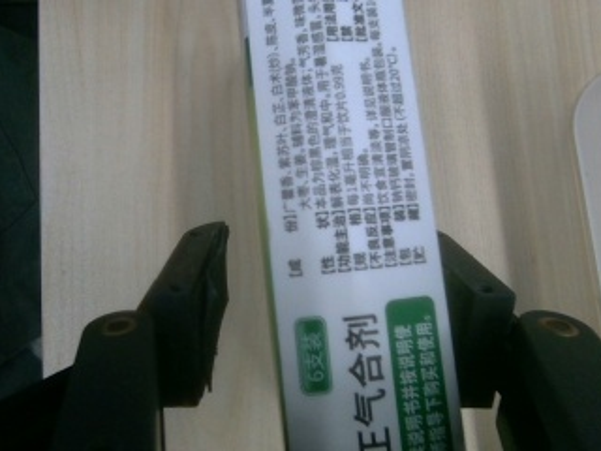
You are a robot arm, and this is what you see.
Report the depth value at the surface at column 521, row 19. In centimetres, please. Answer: Close to 17.5 centimetres.
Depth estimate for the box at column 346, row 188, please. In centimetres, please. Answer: Maybe 6.7 centimetres.
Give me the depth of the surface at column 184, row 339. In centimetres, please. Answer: About 6.9 centimetres from the camera.
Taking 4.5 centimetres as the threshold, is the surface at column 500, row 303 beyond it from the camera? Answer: yes
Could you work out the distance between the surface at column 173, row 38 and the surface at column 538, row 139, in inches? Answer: I'd say 6.0 inches.
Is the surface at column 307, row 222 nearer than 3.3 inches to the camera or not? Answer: yes
